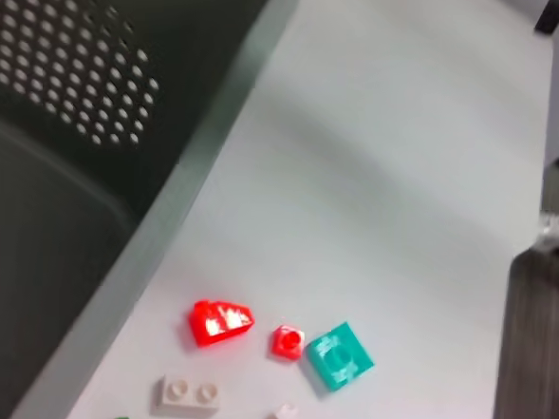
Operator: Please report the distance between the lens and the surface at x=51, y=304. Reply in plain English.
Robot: From the viewpoint of this photo, the surface at x=51, y=304 is 11.9 in away.
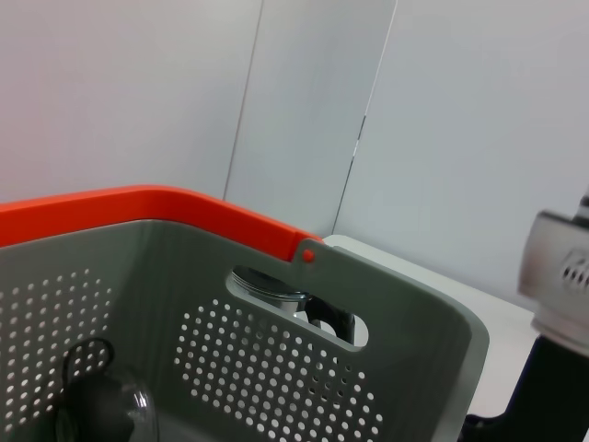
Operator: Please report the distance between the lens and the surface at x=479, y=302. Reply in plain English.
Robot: From the viewpoint of this photo, the surface at x=479, y=302 is 33.8 in away.
